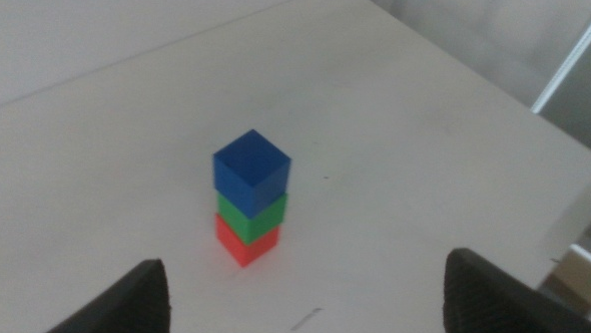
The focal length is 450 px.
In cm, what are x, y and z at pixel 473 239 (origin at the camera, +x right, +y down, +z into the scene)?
(21.5, 8.8, 54.5)

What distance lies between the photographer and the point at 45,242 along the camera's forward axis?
505mm

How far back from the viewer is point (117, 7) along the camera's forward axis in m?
0.62

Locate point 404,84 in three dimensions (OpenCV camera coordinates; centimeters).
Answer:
(17.3, -13.0, 72.3)

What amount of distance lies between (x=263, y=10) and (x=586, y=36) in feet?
1.68

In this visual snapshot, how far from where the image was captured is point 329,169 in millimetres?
601

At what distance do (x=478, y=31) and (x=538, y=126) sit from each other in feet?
1.01

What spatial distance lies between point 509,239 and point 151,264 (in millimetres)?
533

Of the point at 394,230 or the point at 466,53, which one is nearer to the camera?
the point at 394,230

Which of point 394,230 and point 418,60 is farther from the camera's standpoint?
point 418,60

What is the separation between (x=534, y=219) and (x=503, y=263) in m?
0.09

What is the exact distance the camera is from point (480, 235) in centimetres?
55.0

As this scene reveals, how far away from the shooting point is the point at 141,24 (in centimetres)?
66.0

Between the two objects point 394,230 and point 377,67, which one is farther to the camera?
point 377,67

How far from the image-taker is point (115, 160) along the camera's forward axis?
585 mm

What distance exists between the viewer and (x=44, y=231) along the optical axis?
1.682 ft

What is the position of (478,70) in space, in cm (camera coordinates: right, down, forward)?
(38.3, -20.0, 95.3)

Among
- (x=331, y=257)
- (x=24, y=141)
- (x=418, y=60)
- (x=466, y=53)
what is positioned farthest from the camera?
(x=466, y=53)

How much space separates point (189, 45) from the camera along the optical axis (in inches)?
29.26

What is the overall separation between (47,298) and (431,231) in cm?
42.9

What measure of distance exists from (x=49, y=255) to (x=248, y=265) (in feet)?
0.71

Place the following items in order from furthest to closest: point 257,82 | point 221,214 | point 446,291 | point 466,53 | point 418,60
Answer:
1. point 466,53
2. point 418,60
3. point 257,82
4. point 221,214
5. point 446,291

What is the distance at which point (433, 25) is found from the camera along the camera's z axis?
97.5 cm
